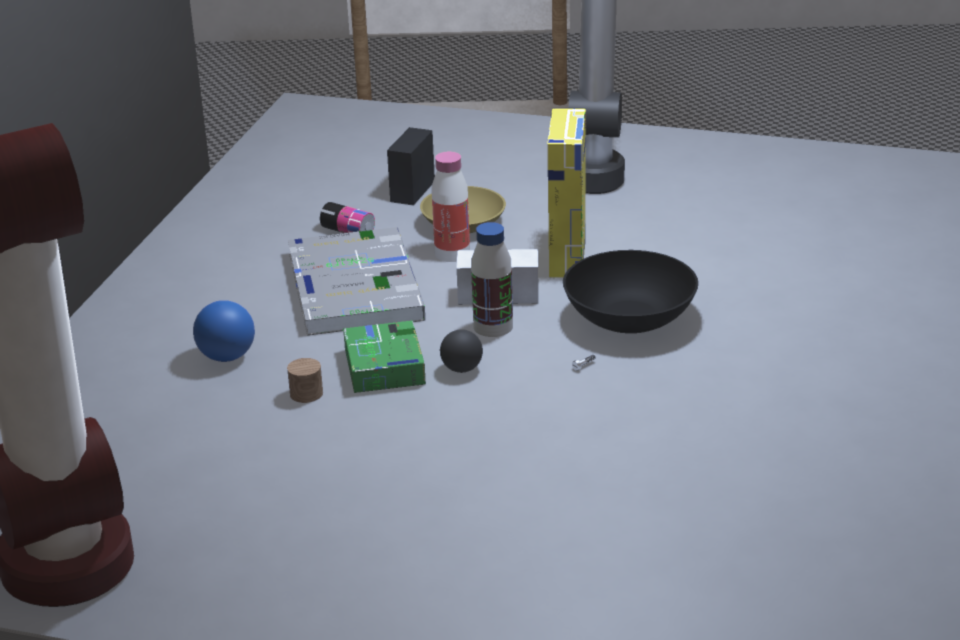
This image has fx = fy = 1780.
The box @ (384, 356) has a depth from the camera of 1.88 metres.
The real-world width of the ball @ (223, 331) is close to 0.07 metres.
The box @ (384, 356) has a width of 0.08 metres.
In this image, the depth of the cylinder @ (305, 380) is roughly 1.85 metres.
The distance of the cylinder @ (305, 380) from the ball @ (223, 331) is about 0.12 metres.
